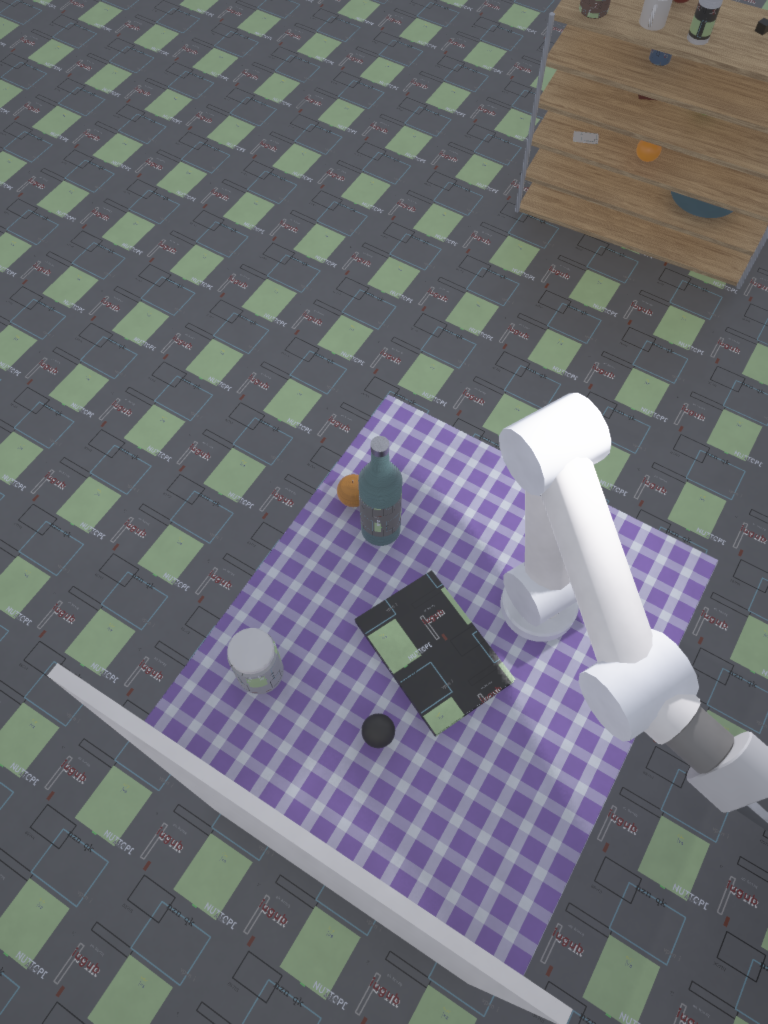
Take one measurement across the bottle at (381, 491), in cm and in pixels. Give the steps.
Actual size: about 7.1 cm
Edges: (359, 491), (401, 491)
Size in pixels = 401 - 359 = 42 px
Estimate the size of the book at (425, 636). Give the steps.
Actual size: about 24.8 cm
Edges: (395, 593), (475, 708)
Size in pixels = sqrt((475 - 395)^2 + (708 - 593)^2) = 140 px
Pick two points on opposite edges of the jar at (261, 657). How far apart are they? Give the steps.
Actual size: about 7.6 cm
Edges: (234, 671), (277, 650)
Size in pixels = sqrt((277 - 234)^2 + (671 - 650)^2) = 48 px
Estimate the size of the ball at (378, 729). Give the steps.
Actual size: about 5.4 cm
Edges: (378, 713), (378, 747)
Size in pixels = 747 - 713 = 34 px
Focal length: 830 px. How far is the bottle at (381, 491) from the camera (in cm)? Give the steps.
Distance = focal length * actual size / size in pixels = 830 * 7.1 / 42 = 140.3 cm
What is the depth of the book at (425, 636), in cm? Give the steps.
Distance = focal length * actual size / size in pixels = 830 * 24.8 / 140 = 147.0 cm
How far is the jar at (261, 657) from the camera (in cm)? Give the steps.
Distance = focal length * actual size / size in pixels = 830 * 7.6 / 48 = 131.4 cm
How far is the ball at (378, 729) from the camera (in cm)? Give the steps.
Distance = focal length * actual size / size in pixels = 830 * 5.4 / 34 = 131.8 cm
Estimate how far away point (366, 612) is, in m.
1.493
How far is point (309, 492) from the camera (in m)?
2.582
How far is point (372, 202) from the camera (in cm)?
316.7
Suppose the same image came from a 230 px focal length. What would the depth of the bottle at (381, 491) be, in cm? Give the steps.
Distance = focal length * actual size / size in pixels = 230 * 7.1 / 42 = 38.9 cm
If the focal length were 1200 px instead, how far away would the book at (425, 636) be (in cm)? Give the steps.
Distance = focal length * actual size / size in pixels = 1200 * 24.8 / 140 = 212.6 cm
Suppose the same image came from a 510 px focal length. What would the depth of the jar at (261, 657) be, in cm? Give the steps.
Distance = focal length * actual size / size in pixels = 510 * 7.6 / 48 = 80.8 cm
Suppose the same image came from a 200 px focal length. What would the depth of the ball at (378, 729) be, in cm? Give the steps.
Distance = focal length * actual size / size in pixels = 200 * 5.4 / 34 = 31.8 cm
